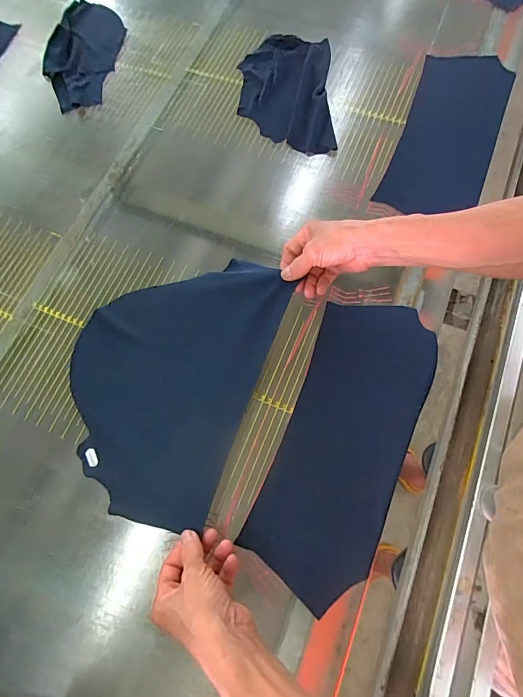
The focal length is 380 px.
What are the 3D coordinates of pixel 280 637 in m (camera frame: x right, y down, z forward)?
(0.020, 0.301, 0.406)

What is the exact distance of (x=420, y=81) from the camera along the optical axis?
60.8 centimetres

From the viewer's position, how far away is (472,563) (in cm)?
39.1

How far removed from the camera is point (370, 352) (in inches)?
19.85

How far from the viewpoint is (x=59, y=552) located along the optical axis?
0.443 m

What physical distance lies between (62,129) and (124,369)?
0.447m

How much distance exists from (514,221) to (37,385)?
1.900 feet

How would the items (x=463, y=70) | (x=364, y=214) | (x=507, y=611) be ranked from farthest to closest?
1. (x=463, y=70)
2. (x=364, y=214)
3. (x=507, y=611)

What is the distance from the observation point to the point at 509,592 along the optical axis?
0.289m

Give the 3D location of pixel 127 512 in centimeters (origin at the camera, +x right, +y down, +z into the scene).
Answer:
(-15.5, 19.0, 44.7)

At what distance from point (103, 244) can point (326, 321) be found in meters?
0.350

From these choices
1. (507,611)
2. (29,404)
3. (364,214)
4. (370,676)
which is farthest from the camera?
(370,676)

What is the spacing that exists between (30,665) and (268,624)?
0.842 feet

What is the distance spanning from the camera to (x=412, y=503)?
1.099m

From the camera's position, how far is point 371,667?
102.0cm

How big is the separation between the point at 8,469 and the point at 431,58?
0.887 metres

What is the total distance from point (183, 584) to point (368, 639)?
0.976m

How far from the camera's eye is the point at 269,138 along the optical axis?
1.986 ft

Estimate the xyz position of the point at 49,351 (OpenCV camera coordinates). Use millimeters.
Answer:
(-287, 3, 514)

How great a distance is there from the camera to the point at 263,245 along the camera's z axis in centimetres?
58.8

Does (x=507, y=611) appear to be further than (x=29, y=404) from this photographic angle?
No

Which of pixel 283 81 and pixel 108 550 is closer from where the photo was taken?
pixel 108 550

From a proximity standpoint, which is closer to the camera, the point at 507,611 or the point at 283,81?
the point at 507,611
